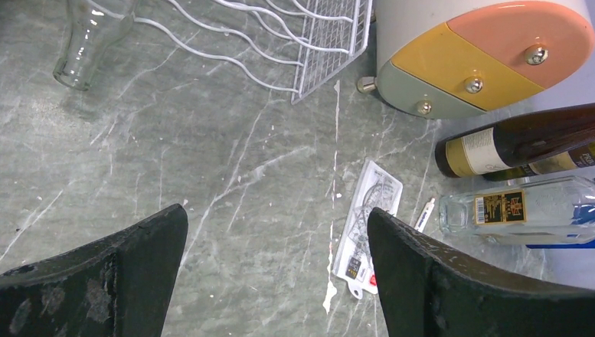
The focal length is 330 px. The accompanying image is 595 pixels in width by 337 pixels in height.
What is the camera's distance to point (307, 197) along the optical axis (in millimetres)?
427

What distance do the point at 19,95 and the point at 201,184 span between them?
0.181 m

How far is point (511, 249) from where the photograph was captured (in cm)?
65.0

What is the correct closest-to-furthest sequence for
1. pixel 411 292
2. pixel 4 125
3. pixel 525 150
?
pixel 411 292 → pixel 4 125 → pixel 525 150

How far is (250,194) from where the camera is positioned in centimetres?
38.7

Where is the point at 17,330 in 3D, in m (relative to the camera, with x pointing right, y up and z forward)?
(-0.050, -0.029, 0.057)

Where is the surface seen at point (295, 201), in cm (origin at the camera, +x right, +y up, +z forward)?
(-0.2, -4.2, 41.8)

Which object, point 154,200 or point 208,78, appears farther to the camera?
point 208,78

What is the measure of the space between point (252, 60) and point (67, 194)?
0.847 feet

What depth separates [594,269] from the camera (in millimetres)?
704

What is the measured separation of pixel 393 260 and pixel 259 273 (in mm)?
288

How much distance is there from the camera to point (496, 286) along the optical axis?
0.065 meters

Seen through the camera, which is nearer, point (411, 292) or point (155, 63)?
point (411, 292)

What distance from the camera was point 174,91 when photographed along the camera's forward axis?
36.5 centimetres

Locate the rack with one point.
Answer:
[311,17]

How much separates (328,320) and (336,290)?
3.7cm

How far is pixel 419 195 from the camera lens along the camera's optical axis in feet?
1.774

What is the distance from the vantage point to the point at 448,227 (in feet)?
1.800
